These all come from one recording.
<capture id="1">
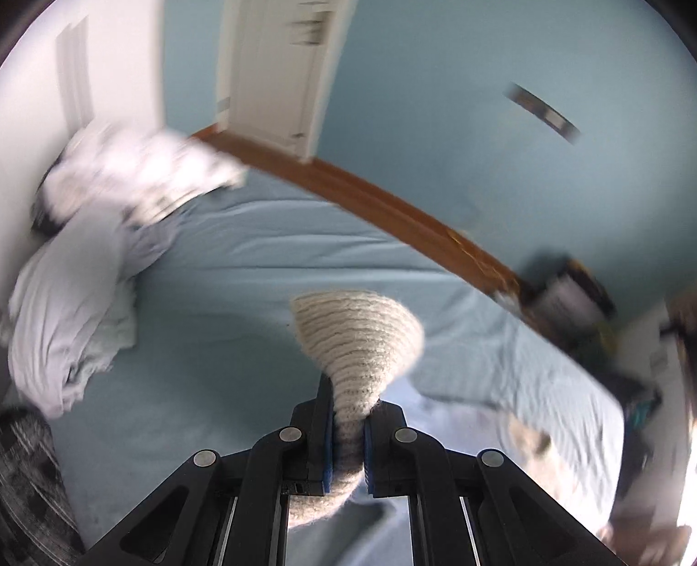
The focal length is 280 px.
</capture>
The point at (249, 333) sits forty-eight centimetres from the camera.
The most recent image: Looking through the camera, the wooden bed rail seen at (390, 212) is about one hundred forty-eight centimetres away.
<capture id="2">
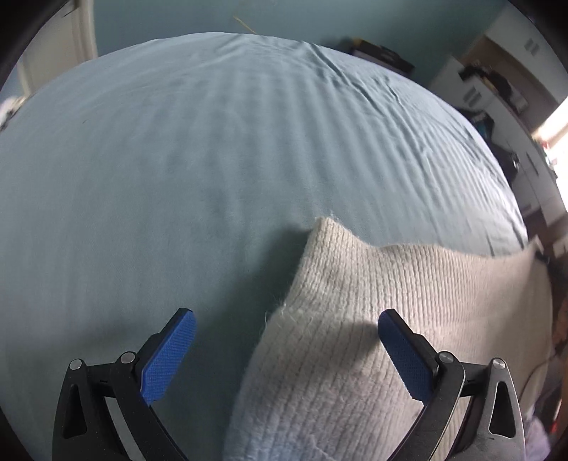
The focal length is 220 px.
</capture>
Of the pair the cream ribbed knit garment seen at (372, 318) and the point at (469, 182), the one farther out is the point at (469, 182).
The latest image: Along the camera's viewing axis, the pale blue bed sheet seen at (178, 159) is fifteen centimetres out.
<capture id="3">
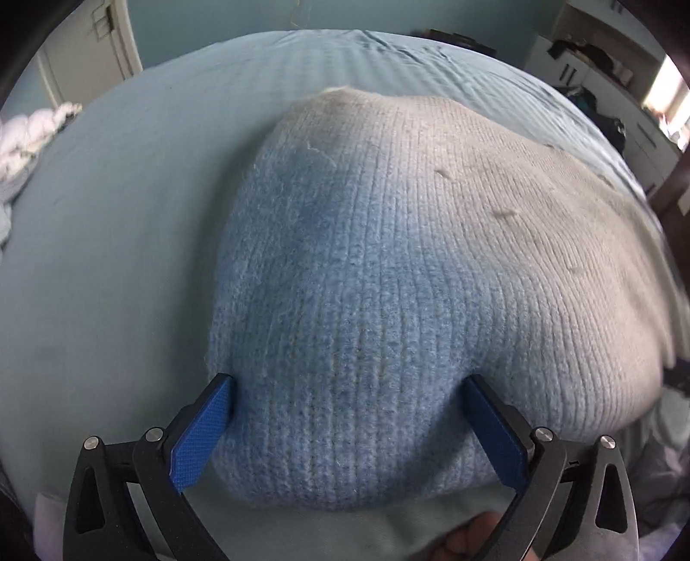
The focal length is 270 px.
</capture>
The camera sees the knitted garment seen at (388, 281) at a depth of eleven centimetres.
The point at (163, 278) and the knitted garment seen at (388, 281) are fourteen centimetres apart.
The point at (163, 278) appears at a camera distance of fourteen centimetres.
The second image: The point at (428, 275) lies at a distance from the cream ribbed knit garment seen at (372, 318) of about seven centimetres.
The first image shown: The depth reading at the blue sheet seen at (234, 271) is fifty-four centimetres.
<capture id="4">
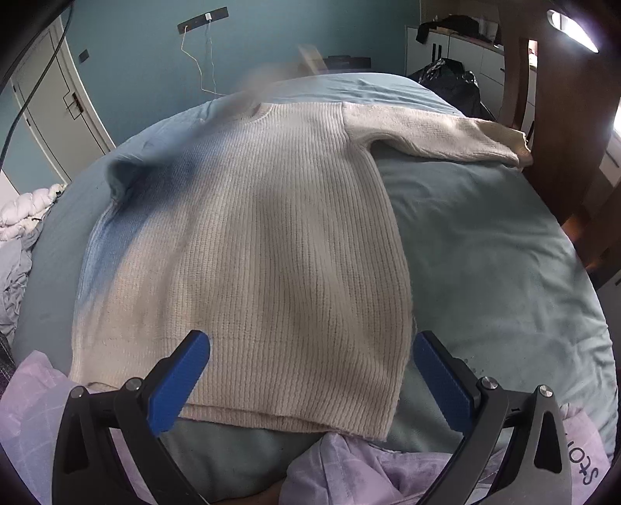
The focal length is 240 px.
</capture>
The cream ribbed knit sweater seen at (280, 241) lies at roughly twenty-four centimetres from the camera.
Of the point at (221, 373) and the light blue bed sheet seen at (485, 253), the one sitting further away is the light blue bed sheet seen at (485, 253).
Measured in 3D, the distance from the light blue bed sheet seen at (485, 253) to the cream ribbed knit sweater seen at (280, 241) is twenty-three centimetres.
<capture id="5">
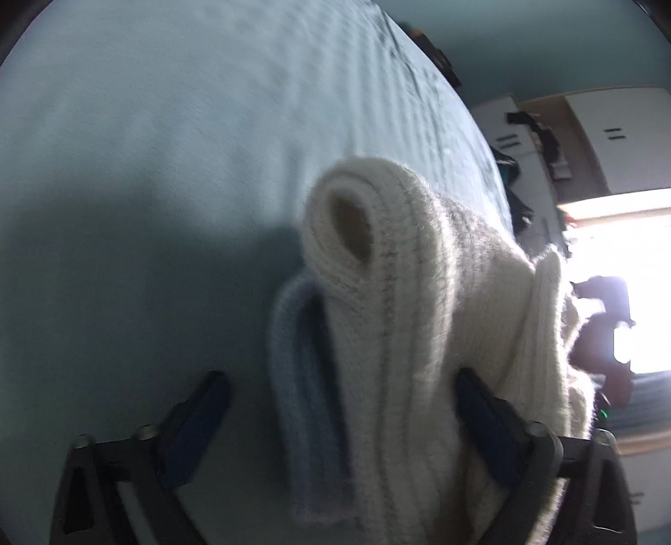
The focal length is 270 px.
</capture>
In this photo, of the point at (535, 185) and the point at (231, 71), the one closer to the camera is the point at (231, 71).
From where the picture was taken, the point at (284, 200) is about twelve centimetres away.
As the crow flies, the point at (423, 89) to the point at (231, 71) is thirty-three centimetres.
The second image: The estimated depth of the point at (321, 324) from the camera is eleven centimetres.
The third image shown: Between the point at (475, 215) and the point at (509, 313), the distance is seven centimetres.
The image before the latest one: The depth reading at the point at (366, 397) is sixteen centimetres.
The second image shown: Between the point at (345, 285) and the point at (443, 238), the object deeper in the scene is the point at (443, 238).
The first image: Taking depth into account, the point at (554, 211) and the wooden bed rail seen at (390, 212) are eighty-six centimetres apart.
